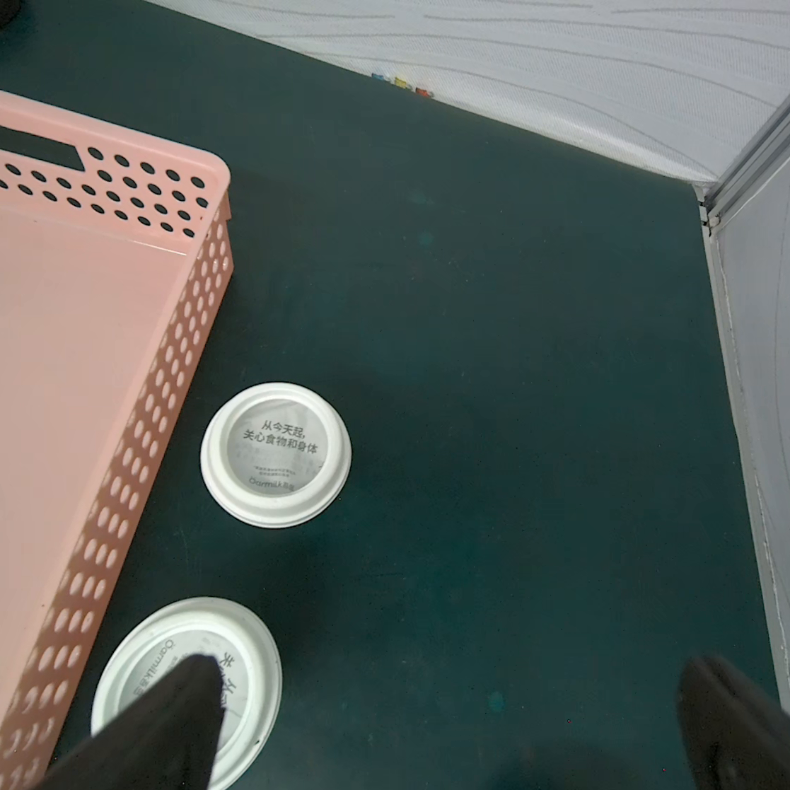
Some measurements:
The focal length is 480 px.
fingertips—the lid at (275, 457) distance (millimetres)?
183mm.
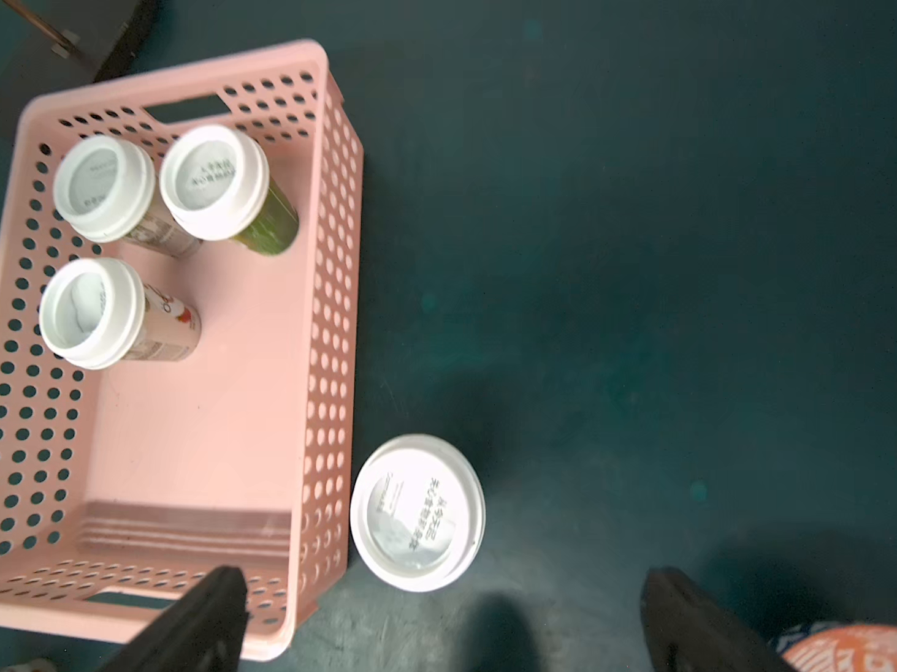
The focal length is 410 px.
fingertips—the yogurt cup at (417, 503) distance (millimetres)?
120mm.
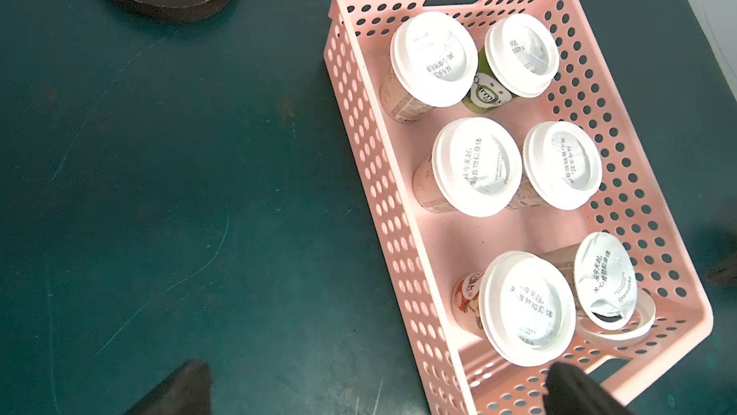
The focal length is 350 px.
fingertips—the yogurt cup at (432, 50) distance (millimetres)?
239mm.
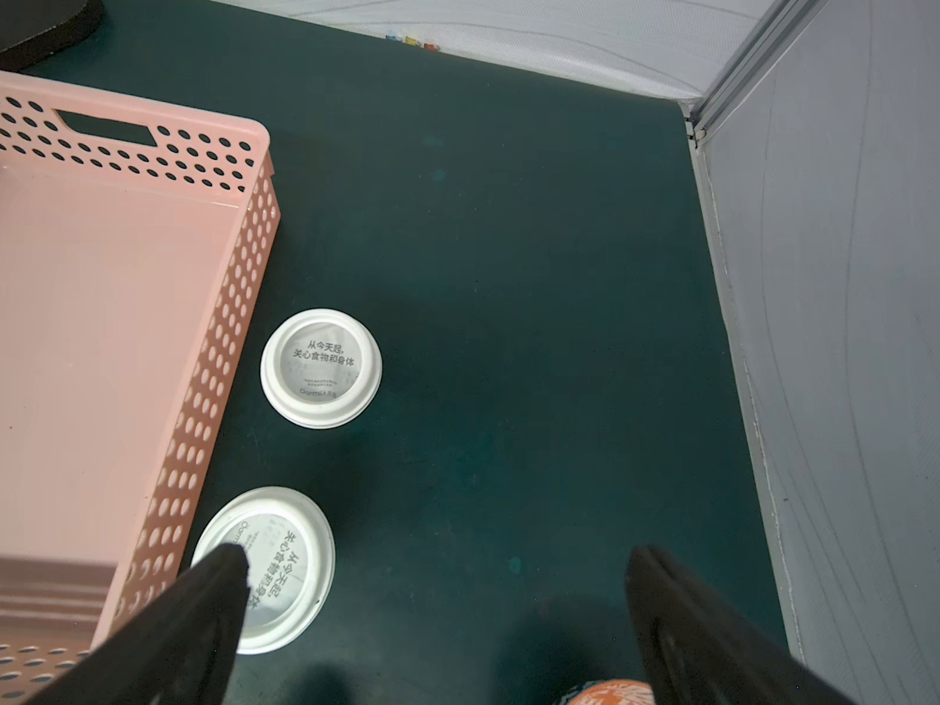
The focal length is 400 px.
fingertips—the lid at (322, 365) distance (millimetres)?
176mm.
